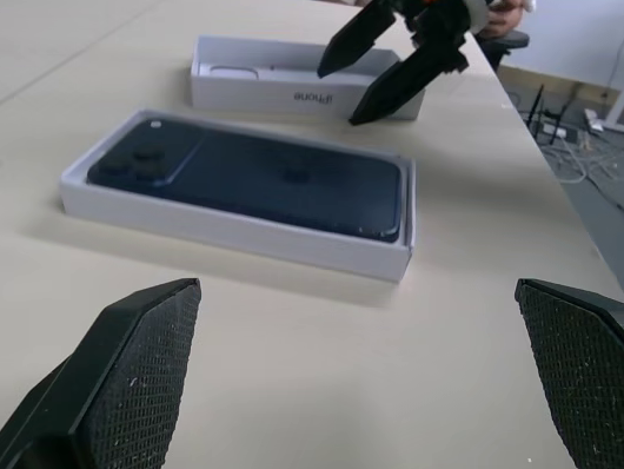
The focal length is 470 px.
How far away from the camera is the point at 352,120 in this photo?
0.337 metres

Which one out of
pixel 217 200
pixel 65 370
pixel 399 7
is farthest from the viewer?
pixel 399 7

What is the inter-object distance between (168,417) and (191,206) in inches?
5.67

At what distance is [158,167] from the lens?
0.760 ft

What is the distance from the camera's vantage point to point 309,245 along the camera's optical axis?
21.8cm

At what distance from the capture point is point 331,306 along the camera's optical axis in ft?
0.692

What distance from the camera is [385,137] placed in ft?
1.172

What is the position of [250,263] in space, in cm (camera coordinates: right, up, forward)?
(-3.0, -1.4, 22.5)

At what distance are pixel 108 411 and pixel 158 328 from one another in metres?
0.020

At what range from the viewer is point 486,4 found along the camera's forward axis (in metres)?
0.292

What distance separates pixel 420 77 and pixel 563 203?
0.419 feet

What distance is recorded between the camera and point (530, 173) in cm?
33.9

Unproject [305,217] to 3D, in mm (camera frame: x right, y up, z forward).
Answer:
(-3, 8, 219)

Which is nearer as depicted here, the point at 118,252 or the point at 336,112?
the point at 118,252

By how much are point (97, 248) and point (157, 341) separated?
6.45 inches

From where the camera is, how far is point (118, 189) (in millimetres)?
217

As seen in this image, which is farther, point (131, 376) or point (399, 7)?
point (399, 7)

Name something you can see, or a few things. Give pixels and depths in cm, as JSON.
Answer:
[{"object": "white box", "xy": [234, 220], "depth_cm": 21.4}]
